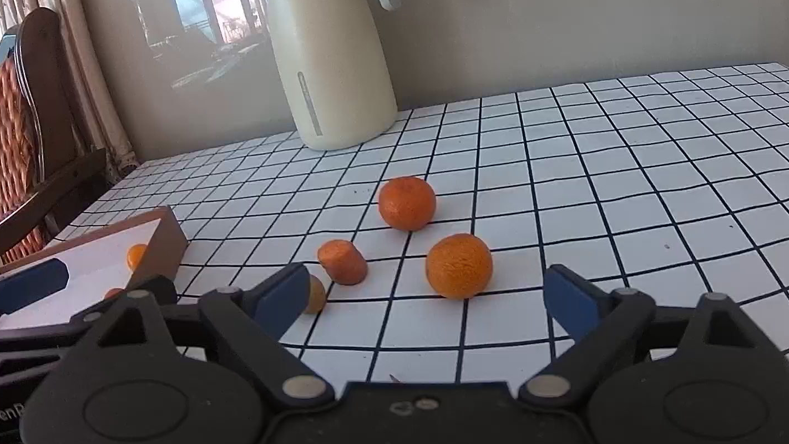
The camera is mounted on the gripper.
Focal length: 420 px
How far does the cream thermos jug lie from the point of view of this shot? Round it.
0.44 m

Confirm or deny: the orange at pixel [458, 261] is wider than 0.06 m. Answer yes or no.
No

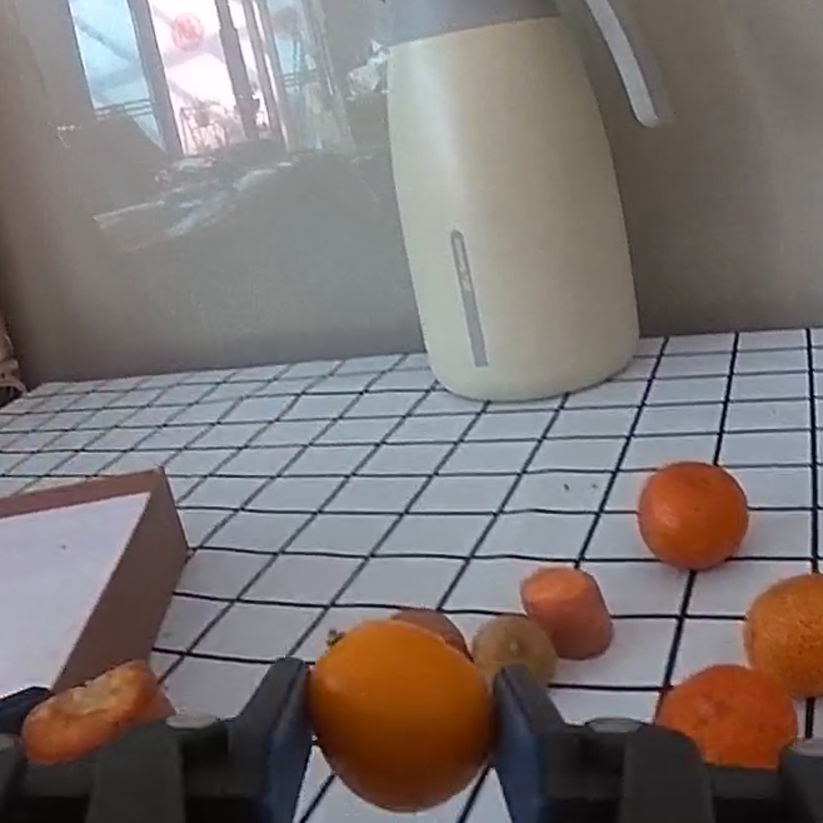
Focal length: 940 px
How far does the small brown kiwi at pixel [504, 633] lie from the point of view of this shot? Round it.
0.29 m

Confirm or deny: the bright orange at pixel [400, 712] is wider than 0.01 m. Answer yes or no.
Yes

